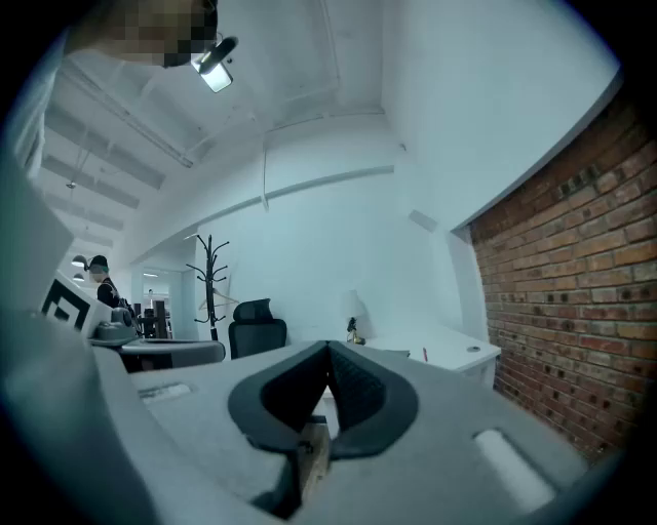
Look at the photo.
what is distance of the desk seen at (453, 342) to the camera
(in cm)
Estimated at 65.8 cm.

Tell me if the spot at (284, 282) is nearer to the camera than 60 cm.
No.

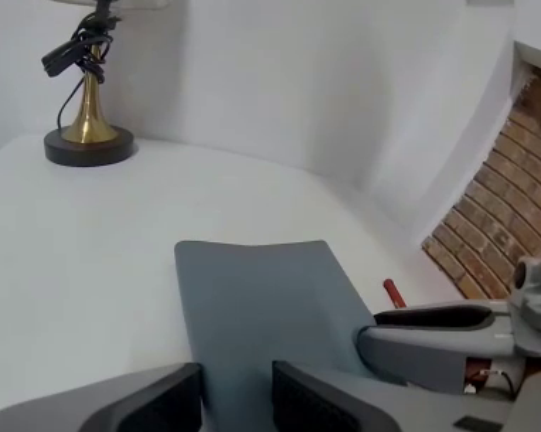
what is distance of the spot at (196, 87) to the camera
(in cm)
Estimated at 34.9 cm.

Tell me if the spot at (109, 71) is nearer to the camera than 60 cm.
Yes.

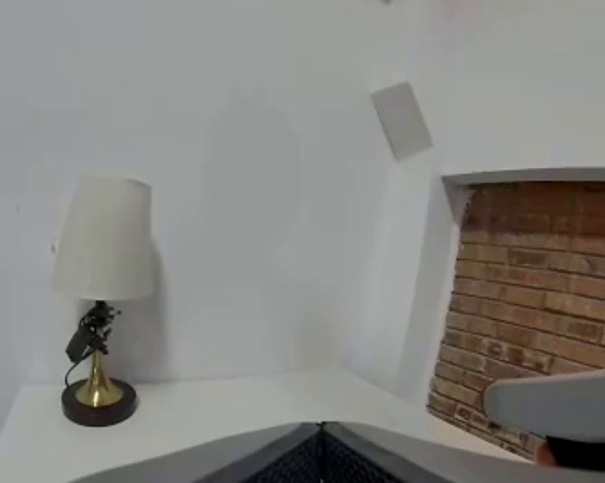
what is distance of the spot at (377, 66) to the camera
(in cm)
Estimated at 87.5 cm.

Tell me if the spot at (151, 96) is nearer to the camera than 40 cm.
No.

